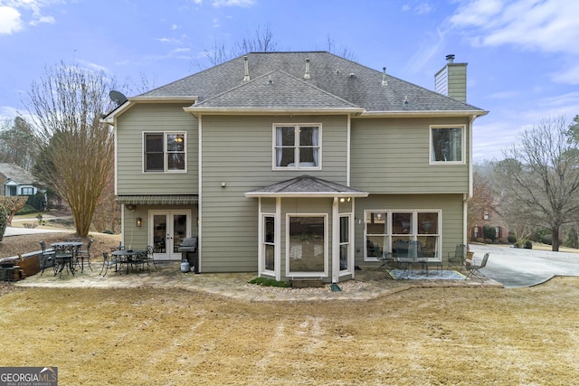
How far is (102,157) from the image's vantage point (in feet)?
48.4

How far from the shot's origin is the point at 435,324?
5812 mm

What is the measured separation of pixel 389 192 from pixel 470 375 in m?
6.83

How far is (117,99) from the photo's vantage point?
36.0 ft

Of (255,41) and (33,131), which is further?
(255,41)

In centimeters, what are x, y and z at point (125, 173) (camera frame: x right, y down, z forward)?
(-592, -72, 1059)

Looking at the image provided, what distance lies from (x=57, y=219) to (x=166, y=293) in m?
28.0

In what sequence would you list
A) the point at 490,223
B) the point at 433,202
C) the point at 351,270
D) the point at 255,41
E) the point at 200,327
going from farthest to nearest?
1. the point at 490,223
2. the point at 255,41
3. the point at 433,202
4. the point at 351,270
5. the point at 200,327

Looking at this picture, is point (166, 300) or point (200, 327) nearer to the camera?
point (200, 327)

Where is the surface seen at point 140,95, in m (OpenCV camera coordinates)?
(-5.25, -3.44, 10.34)

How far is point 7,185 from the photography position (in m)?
35.7

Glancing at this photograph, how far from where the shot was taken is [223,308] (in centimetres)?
669

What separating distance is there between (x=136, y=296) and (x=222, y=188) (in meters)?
3.85

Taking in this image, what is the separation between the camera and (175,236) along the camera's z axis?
11391 millimetres

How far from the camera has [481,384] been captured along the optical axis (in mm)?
3742

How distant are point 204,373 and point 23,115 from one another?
17520 millimetres

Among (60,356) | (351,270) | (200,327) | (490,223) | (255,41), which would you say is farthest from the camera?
(490,223)

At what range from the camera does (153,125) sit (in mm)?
10625

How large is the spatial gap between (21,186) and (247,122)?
43.2 metres

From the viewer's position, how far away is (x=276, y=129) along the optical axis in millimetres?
9578

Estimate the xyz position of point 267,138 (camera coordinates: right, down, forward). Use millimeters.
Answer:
(-720, -1763, 9531)

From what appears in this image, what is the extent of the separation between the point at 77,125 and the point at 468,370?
687 inches

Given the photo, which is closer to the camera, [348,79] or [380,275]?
[380,275]
